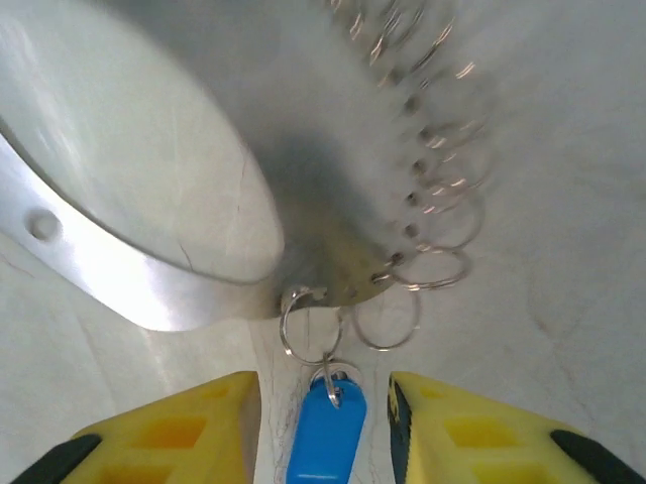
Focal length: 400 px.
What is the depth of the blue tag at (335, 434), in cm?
12.9
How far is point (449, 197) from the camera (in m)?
0.124
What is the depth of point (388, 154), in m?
0.120
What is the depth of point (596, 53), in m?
0.121
